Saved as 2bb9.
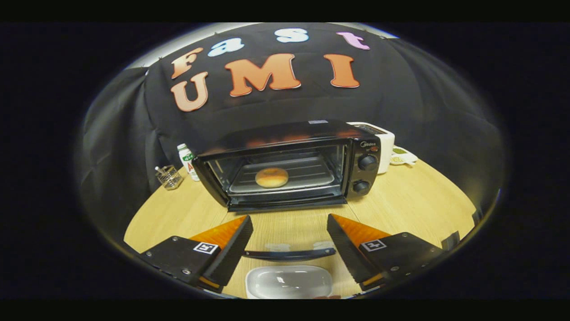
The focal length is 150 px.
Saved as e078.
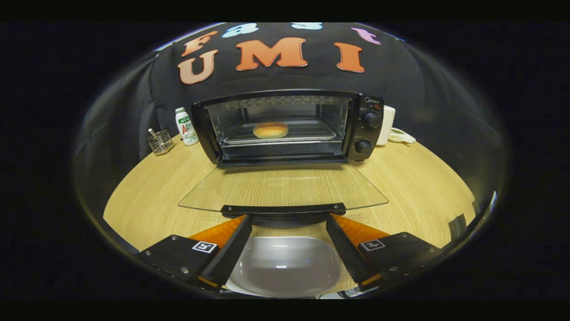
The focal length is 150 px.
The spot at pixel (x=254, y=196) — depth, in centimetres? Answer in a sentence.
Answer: I'd say 25.8 centimetres.
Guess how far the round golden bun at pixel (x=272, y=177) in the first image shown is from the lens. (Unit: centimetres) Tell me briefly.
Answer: About 33.4 centimetres from the camera.
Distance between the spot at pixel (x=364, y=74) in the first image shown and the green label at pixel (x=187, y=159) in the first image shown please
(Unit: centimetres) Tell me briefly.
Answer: roughly 103.5 centimetres
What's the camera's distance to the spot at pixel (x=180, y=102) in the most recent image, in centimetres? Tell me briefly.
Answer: 79.2 centimetres from the camera.
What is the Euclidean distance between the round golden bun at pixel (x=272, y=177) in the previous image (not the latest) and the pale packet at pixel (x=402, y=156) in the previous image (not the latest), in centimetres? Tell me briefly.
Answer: Roughly 54.9 centimetres in a straight line.
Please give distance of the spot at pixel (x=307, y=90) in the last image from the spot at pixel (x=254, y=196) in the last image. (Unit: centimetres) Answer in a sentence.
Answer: It's about 23.4 centimetres.
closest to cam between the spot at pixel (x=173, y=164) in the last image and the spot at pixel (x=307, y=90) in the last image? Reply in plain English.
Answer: The spot at pixel (x=307, y=90) in the last image, I think.
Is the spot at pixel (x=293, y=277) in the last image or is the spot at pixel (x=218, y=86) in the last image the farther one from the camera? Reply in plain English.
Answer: Looks like the spot at pixel (x=218, y=86) in the last image.
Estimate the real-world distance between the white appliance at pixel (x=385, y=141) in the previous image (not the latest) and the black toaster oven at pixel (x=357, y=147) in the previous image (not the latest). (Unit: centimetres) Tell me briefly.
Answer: Somewhere around 20.0 centimetres.
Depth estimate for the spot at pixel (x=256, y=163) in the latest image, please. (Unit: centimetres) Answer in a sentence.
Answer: The spot at pixel (x=256, y=163) in the latest image sits about 30.8 centimetres away.
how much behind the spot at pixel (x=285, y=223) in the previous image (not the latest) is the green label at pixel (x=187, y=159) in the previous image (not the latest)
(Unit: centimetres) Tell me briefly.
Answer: 22.8 centimetres, approximately.
